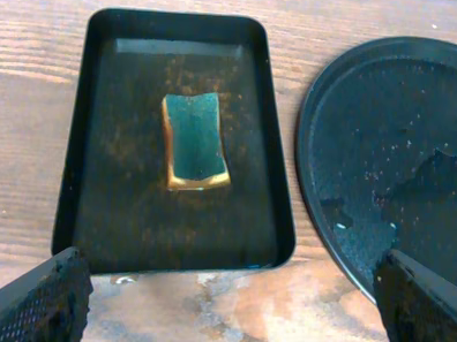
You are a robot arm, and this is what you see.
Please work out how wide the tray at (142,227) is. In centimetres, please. 19.0 centimeters, roughly.
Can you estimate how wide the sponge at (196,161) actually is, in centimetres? My estimate is 5.0 centimeters.
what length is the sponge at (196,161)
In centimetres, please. It comes to about 8.8 centimeters.
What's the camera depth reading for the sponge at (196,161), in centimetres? About 33.1 centimeters from the camera.
